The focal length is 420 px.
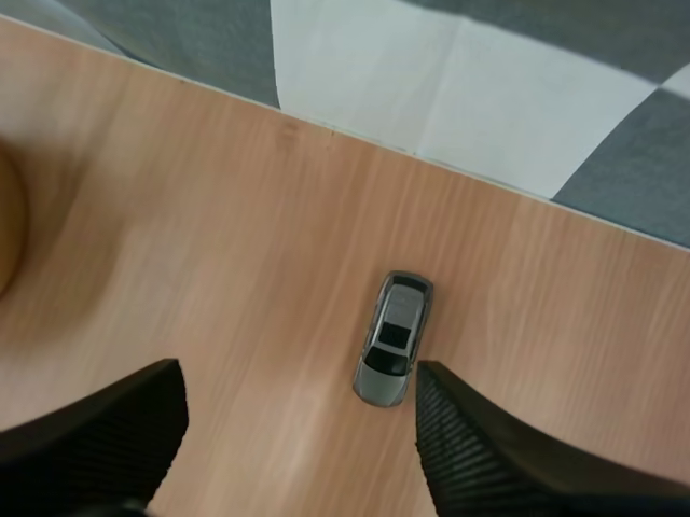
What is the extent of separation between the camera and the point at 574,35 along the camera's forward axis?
5.63 inches

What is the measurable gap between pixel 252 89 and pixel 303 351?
145 mm

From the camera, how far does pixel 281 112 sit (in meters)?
0.234

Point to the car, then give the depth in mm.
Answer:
(394, 337), 198 mm

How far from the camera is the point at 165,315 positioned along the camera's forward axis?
0.740ft

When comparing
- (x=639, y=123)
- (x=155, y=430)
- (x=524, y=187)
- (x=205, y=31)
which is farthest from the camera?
(x=524, y=187)

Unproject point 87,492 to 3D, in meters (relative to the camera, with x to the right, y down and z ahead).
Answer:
(-0.047, 0.042, 0.075)

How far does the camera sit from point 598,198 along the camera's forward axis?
0.212m

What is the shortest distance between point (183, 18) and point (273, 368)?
0.588 ft

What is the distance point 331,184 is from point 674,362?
7.91 inches

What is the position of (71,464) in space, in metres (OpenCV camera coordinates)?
(-0.047, 0.035, 0.071)

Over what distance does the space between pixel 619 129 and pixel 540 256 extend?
2.84 inches

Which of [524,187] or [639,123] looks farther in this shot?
[524,187]

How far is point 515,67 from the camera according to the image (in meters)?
0.165

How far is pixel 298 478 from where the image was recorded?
0.702 ft

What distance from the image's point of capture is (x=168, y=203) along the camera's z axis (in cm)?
23.2

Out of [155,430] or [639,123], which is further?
[639,123]

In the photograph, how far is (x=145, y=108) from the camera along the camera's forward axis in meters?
0.238
